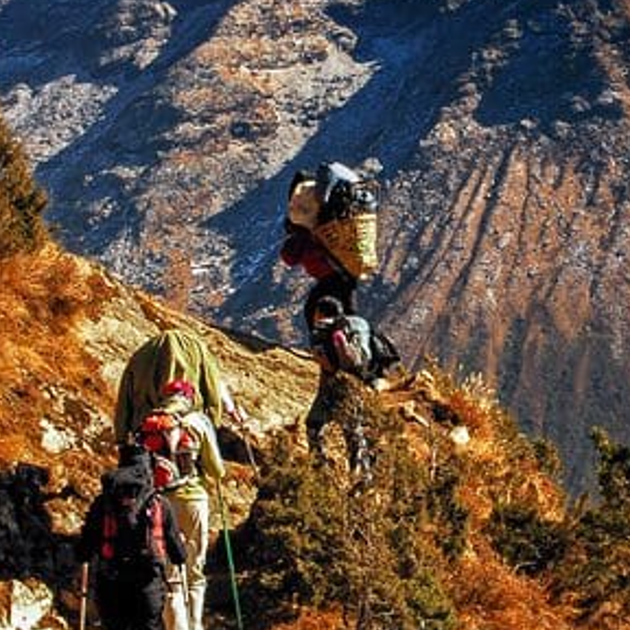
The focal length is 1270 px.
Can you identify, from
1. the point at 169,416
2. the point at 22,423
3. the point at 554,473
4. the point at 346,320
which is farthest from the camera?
the point at 554,473

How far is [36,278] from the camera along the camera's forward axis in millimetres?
13320

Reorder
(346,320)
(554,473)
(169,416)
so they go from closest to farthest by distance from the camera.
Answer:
(169,416) < (346,320) < (554,473)

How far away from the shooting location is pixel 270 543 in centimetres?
1088

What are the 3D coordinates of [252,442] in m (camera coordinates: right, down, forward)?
(-0.68, 1.35, 13.71)

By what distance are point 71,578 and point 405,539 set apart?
8.97 feet

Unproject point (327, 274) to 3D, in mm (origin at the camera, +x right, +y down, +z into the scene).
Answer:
(120, -443, 13812)

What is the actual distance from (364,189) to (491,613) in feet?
15.4

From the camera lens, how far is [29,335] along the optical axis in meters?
12.6

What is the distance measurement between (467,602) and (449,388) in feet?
18.0

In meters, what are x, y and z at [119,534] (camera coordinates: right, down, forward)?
(-1.25, 1.39, 8.13)

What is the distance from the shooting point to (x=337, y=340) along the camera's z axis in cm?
1336

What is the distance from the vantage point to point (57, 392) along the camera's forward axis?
1207cm

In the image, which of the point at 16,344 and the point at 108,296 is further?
the point at 108,296

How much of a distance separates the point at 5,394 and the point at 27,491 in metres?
1.15

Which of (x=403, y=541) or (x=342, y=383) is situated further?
(x=342, y=383)

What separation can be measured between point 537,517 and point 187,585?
5.12 meters

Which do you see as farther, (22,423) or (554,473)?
(554,473)

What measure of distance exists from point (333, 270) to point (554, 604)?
4.00 meters

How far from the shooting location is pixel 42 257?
45.4ft

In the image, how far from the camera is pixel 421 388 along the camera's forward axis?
16.2m

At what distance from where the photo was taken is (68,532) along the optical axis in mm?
10632

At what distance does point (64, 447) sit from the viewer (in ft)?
37.7
